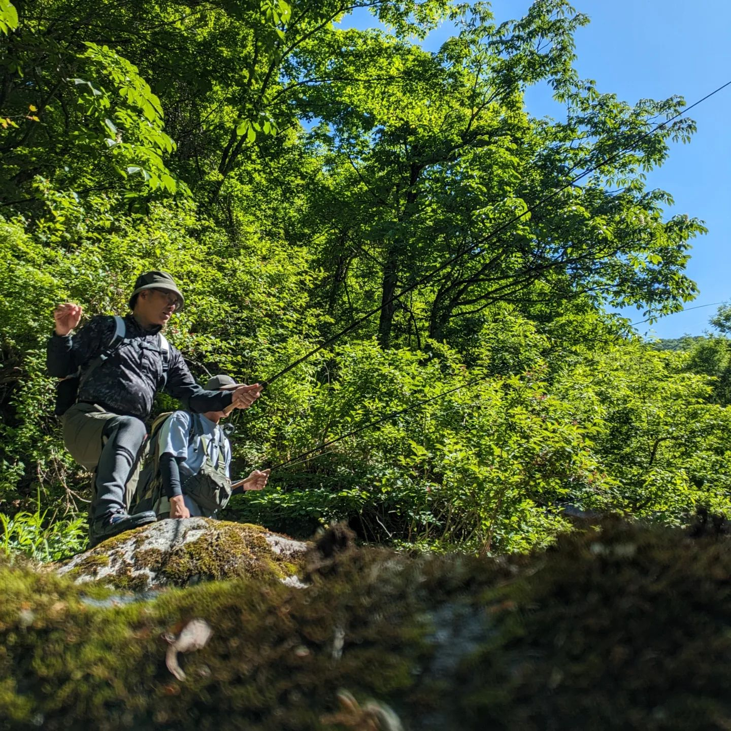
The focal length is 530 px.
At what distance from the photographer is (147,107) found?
17.3ft

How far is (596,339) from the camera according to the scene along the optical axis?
577 inches

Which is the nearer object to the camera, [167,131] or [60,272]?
[60,272]

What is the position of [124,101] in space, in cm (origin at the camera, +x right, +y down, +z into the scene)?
(-300, -329, 659)

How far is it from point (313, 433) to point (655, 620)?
7280 millimetres

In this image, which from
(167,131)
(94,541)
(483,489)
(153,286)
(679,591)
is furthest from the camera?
(167,131)

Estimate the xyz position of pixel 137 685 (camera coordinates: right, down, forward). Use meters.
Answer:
(-0.42, 0.59, 0.98)

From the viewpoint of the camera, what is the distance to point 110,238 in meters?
7.54

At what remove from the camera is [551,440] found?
5109 mm

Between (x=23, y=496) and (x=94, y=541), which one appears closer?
(x=94, y=541)

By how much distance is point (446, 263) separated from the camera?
4.00m

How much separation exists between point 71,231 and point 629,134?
43.5ft

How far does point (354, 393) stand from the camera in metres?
7.41

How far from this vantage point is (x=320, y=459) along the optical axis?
7746 millimetres

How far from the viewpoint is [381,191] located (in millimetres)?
16672

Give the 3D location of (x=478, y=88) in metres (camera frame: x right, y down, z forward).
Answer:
(3.42, -8.34, 15.92)

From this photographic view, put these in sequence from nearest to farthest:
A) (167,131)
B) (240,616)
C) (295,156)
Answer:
(240,616) < (167,131) < (295,156)

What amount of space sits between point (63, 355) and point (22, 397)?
372 centimetres

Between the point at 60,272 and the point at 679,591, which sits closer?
the point at 679,591

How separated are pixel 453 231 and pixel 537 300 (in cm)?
488

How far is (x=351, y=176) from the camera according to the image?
17688 millimetres

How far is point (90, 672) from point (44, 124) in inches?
474

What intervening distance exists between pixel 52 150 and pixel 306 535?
9.92m
